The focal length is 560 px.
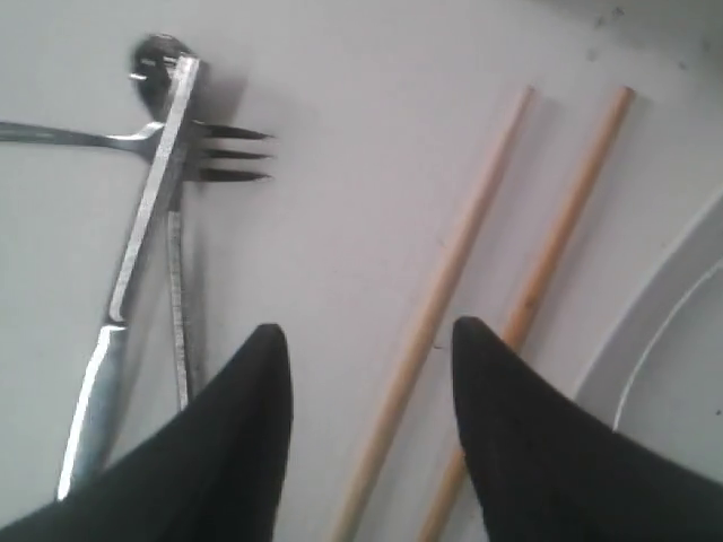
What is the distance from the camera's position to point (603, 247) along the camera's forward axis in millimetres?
220

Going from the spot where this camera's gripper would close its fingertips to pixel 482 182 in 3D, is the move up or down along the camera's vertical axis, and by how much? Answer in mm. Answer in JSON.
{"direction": "up", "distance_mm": 58}

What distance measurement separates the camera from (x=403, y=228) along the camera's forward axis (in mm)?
226

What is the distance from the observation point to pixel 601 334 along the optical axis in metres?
0.221

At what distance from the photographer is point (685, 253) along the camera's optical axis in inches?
8.51

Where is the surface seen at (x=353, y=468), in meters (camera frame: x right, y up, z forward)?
(-0.003, -0.092, 0.233)

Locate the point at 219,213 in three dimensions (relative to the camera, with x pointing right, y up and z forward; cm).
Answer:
(-5.8, 1.4, 23.2)

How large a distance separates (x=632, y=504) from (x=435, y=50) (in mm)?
194

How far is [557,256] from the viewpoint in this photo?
22.1 centimetres

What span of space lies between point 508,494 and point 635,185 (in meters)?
0.163

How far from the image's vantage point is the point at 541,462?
75 mm

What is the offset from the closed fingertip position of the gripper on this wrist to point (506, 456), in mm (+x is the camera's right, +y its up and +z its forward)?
(25, -3, -27)

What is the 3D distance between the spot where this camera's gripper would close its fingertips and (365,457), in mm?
125

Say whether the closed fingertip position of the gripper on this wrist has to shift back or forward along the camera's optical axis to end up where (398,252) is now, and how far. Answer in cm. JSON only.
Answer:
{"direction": "forward", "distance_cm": 10.6}

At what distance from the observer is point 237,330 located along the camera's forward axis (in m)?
0.234

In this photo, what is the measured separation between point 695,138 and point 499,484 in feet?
0.585

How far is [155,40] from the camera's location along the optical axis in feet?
0.757

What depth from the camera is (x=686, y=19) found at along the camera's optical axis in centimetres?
21.6

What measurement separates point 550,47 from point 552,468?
7.46 inches

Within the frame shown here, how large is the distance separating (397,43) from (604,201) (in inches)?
4.07

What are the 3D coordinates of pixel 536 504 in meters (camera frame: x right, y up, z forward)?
(0.025, -0.036, 0.079)
